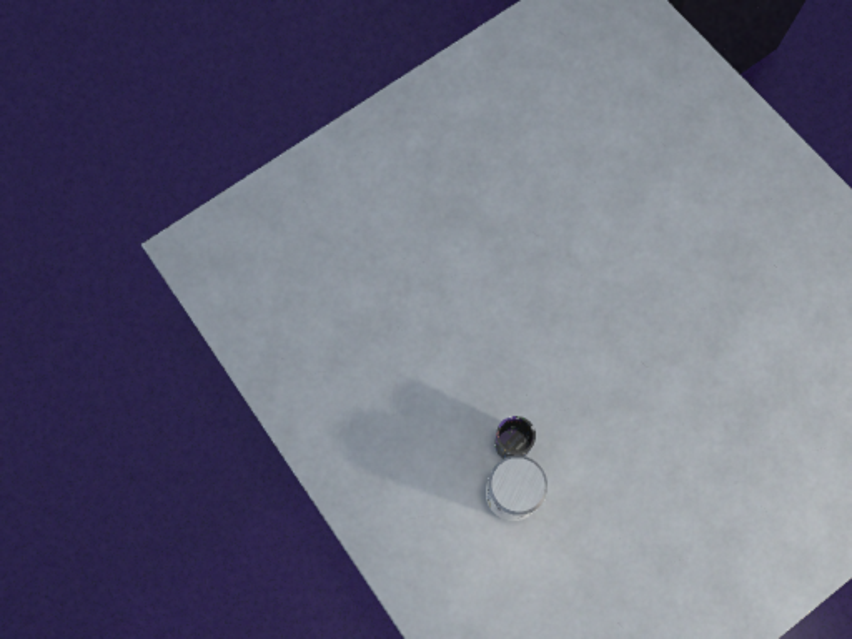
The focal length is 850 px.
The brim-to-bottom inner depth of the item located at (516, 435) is 0.078 m.
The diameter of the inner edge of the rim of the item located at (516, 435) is 0.045 m.
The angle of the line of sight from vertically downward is 17°.
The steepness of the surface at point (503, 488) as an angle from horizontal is 0°.
